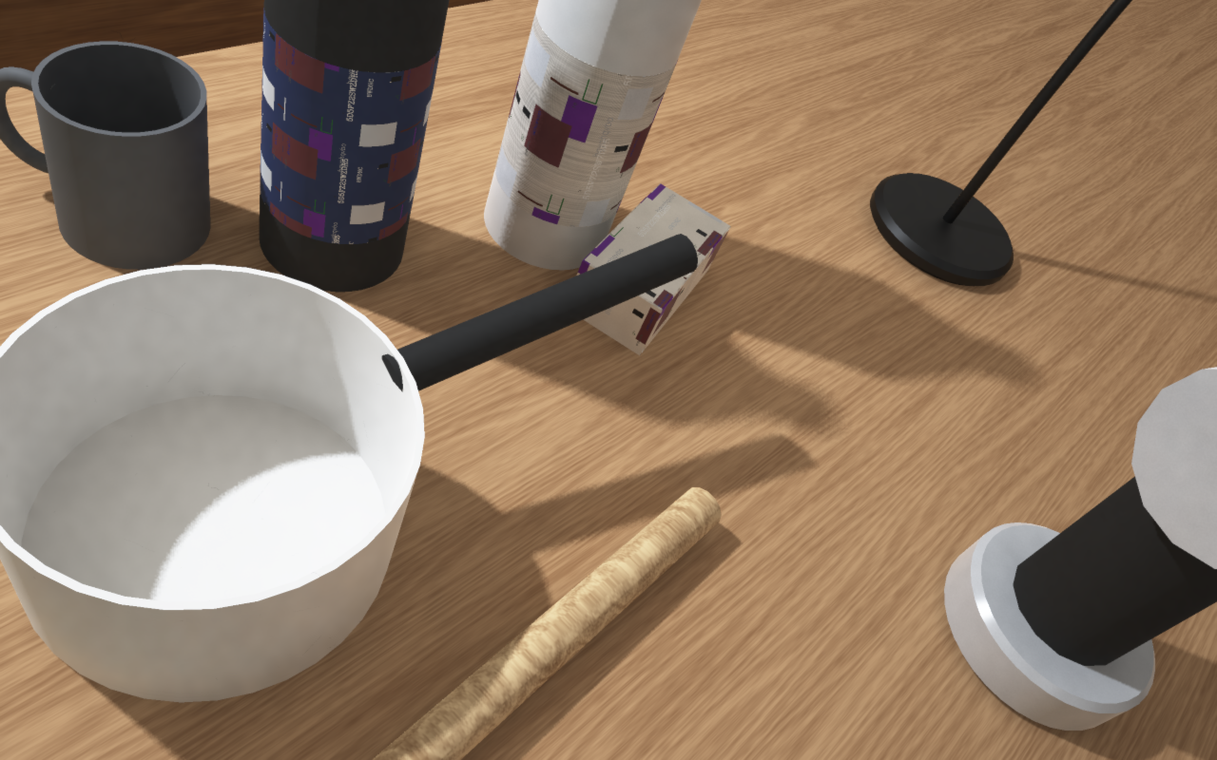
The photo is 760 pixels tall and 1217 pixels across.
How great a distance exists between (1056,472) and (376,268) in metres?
0.487

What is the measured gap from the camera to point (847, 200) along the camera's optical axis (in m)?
0.794

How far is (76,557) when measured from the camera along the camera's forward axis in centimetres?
40.8

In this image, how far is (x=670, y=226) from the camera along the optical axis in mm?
621

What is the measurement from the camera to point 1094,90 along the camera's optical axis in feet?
3.676

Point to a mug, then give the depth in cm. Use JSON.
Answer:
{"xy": [120, 174], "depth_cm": 47.1}

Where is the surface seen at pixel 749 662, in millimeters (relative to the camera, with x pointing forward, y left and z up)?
(481, -74, -149)

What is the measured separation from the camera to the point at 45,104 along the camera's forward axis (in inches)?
17.79

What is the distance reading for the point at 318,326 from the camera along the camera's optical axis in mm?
441

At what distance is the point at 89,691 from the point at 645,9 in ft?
1.361

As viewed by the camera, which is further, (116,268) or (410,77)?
(116,268)

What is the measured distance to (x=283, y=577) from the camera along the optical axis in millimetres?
431

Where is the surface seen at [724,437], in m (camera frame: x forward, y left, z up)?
(0.576, -0.073, -0.036)

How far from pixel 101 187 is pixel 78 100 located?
68 millimetres

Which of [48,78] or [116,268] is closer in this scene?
[48,78]

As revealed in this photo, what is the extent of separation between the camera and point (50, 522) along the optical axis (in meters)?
0.414

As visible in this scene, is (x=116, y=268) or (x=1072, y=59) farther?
(x=1072, y=59)

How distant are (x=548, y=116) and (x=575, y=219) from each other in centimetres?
7.5
